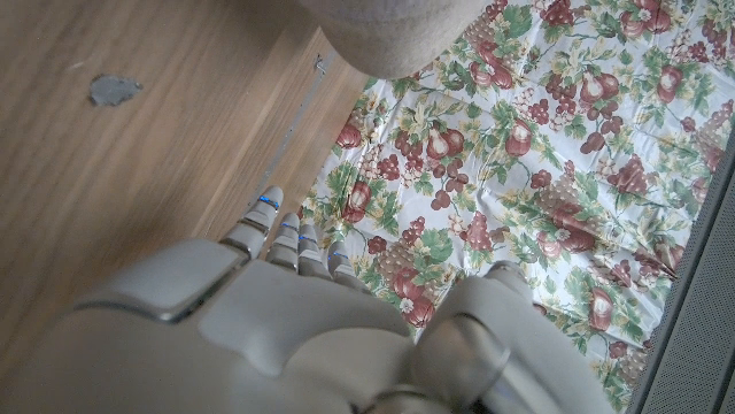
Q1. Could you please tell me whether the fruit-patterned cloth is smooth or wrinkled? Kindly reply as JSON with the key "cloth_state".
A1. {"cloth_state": "wrinkled"}

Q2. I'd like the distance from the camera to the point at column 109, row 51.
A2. Estimated at 11.7 centimeters.

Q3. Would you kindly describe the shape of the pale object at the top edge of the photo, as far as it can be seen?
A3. The visible part is rounded, with a curved lower edge.

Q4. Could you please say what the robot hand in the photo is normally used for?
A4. Grasping and handling objects

